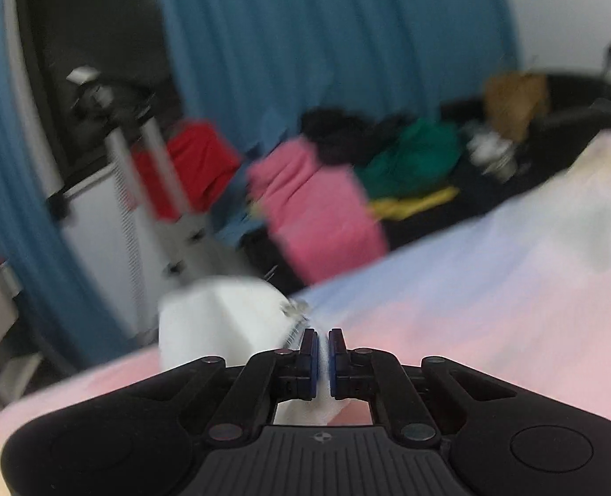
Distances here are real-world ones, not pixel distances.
the spot at column 247, row 46 ↔ the spot at column 493, row 39 distance ... 117.1 centimeters.
the spot at column 192, row 16 ↔ the spot at column 578, row 197 distance ... 133.2 centimeters.
the spot at column 155, row 48 ↔ the spot at column 315, row 46 distance ... 68.1 centimeters.
distance to the spot at column 155, row 48 minus distance to the spot at column 578, row 197 ... 81.4 centimeters.
camera-to-spot at column 315, row 46 distance ... 115.5 centimeters.
the spot at column 247, row 46 z-depth ... 109.6 centimeters.
the spot at column 334, row 28 distance from lens ... 112.7 centimeters.
